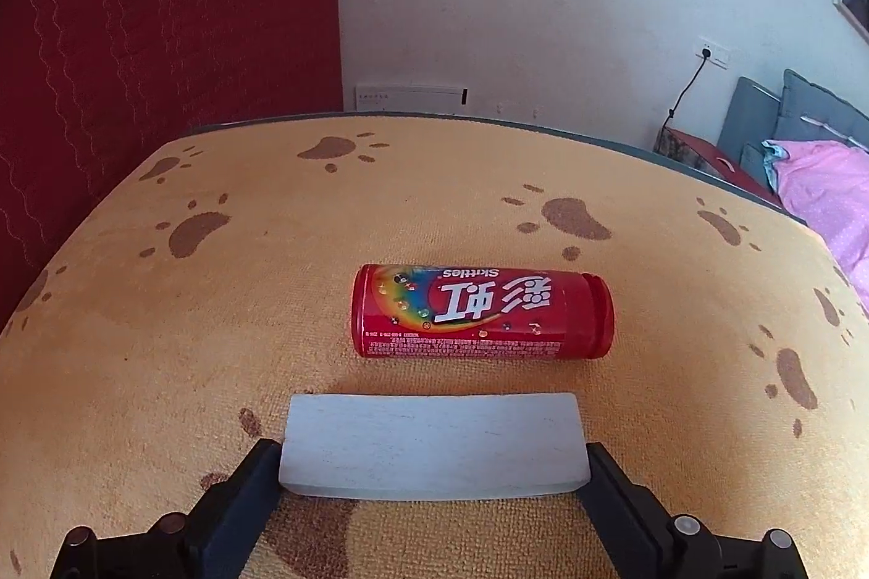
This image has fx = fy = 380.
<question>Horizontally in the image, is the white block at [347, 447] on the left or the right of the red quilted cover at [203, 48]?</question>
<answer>Right.</answer>
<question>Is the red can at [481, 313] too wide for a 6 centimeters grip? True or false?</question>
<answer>False.</answer>
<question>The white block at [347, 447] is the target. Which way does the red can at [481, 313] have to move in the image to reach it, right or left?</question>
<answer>Left.</answer>
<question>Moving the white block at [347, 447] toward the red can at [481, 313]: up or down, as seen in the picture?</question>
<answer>Up.</answer>
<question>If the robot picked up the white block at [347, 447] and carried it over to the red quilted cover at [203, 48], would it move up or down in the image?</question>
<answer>Up.</answer>
